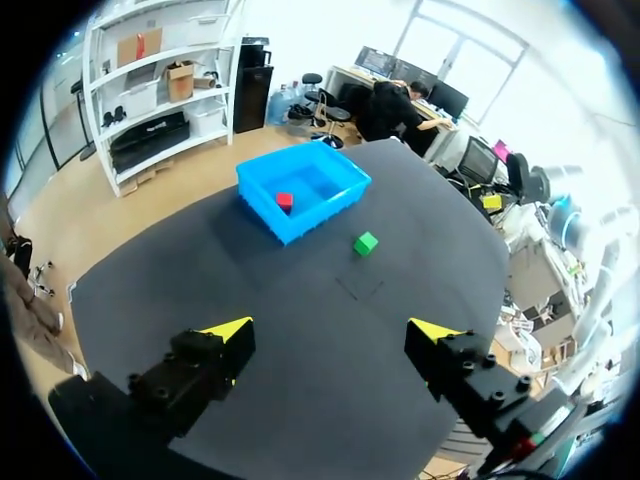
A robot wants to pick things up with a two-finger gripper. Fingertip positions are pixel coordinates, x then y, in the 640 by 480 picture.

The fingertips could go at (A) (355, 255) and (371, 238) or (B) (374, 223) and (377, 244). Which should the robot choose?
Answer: A

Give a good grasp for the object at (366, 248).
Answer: [[354, 237], [373, 255]]

